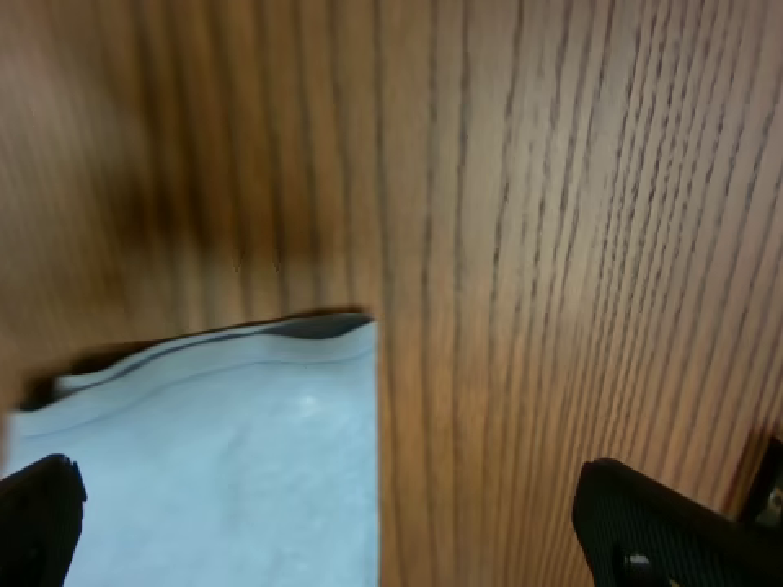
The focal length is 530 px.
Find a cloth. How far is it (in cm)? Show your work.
Pixel: (214, 432)
Opposite edges: (5, 453), (375, 450)
Size in the image = √((375 − 5)² + (453 − 450)²) = 370 px
Physical size ≈ 10.9 cm
Distance = focal length × physical size / size in the image = 530 × 10.9 / 370 = 15.6 cm
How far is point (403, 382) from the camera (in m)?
0.160
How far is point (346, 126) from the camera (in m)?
0.125
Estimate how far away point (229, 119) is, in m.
0.121
